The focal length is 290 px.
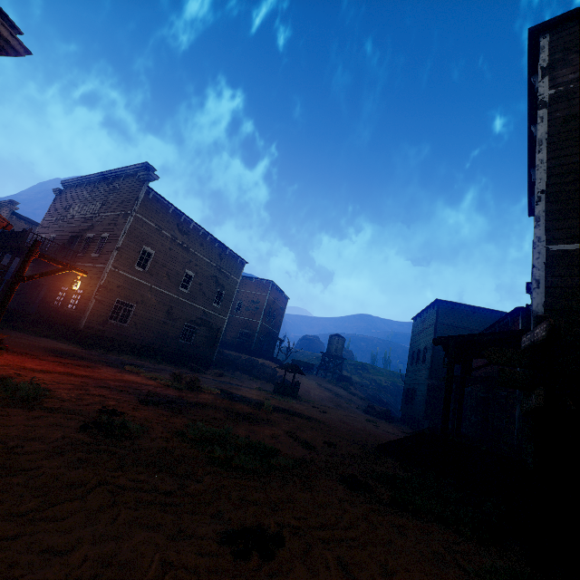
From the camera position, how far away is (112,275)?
18578 mm

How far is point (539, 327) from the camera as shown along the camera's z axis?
4051 mm

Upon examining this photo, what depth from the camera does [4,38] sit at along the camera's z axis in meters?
7.61

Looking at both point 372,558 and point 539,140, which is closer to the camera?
point 372,558

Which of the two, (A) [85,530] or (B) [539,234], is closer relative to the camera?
(A) [85,530]

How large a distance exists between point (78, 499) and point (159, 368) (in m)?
15.2

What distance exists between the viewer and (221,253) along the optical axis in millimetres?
26719

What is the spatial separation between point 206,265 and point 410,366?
2317cm

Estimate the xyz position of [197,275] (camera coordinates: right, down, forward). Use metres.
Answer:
(-7.85, -1.19, 24.50)

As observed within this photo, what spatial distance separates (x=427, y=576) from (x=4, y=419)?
5.55 metres

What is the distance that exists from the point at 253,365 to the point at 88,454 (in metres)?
29.1

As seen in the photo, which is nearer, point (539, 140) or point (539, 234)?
point (539, 234)

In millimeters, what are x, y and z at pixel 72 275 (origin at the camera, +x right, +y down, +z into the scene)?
(-14922, -966, 19938)

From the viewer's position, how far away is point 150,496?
10.1 ft

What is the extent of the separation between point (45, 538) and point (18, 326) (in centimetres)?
2025

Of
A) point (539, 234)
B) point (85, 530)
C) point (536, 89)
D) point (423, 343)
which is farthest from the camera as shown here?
point (423, 343)

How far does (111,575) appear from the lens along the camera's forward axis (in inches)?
78.7

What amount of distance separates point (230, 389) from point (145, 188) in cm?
1478

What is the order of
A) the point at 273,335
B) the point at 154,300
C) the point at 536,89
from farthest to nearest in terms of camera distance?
the point at 273,335, the point at 154,300, the point at 536,89

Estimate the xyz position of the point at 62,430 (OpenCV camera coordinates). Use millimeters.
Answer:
(-3327, 2052, 4250)

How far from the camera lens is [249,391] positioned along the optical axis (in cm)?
1738

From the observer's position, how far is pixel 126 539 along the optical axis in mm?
2391

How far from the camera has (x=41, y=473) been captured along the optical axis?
117 inches
